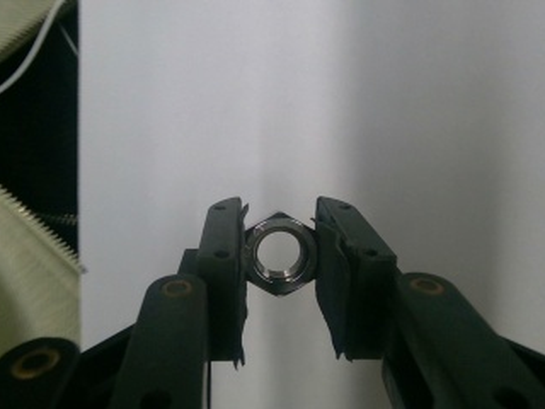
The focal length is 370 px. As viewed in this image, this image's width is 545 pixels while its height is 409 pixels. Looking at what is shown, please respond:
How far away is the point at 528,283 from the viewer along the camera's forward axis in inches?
5.89

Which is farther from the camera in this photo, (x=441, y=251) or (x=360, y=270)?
(x=441, y=251)

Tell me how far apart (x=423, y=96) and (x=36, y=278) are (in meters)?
0.184

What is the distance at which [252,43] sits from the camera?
5.60 inches

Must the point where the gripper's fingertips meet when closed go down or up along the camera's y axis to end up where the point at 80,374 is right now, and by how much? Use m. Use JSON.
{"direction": "down", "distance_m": 0.021}

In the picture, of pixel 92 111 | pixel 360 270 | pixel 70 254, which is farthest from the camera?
pixel 70 254

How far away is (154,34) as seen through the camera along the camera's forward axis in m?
0.141

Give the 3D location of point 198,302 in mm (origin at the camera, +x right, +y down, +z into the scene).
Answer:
(-14, 18, 67)

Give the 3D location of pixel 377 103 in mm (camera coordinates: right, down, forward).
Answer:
(40, -39, 145)

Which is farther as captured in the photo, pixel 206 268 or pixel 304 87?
pixel 304 87

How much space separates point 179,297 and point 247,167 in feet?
0.272

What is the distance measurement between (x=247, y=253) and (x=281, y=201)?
5.2 centimetres

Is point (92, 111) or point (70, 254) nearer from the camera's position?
point (92, 111)

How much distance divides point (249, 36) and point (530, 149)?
0.115 meters

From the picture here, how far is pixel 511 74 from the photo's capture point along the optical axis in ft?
0.477

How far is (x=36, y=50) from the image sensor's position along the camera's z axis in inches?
6.63

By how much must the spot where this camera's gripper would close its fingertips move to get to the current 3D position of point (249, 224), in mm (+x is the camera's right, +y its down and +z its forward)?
(-10, 1, 32)

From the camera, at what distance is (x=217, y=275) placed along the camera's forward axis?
0.076m

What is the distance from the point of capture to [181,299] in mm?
68

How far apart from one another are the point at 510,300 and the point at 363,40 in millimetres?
116

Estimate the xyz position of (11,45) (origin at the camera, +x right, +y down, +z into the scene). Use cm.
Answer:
(-12.3, -7.5, 16.4)

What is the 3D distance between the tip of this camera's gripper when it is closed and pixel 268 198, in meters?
0.034

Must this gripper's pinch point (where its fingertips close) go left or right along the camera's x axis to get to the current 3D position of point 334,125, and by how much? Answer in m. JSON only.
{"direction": "right", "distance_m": 0.023}

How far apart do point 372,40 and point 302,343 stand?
12.1 cm

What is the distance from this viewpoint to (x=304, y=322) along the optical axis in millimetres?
148

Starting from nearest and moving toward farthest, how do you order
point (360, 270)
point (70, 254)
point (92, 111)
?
1. point (360, 270)
2. point (92, 111)
3. point (70, 254)

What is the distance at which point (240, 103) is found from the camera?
0.143 m
